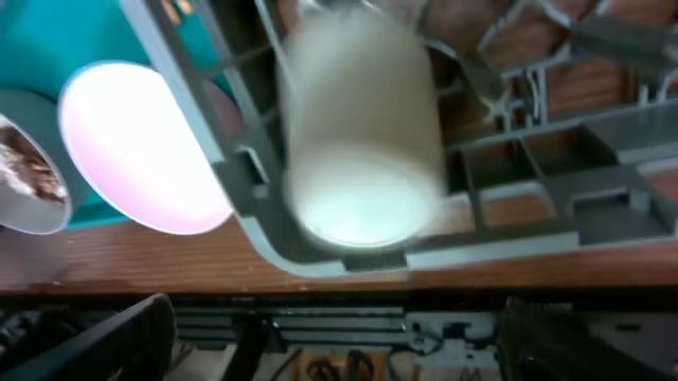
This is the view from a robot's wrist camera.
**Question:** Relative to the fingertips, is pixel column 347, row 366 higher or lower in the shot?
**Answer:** In the shot, pixel column 347, row 366 appears lower than the fingertips.

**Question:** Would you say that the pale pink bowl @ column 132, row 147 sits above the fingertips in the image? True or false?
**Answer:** True.

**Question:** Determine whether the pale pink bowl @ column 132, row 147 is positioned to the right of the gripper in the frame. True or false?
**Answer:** false

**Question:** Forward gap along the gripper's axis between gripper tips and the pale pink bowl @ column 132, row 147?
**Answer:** The pale pink bowl @ column 132, row 147 lies ahead of the gripper tips, along the gripper axis, by 170 millimeters.

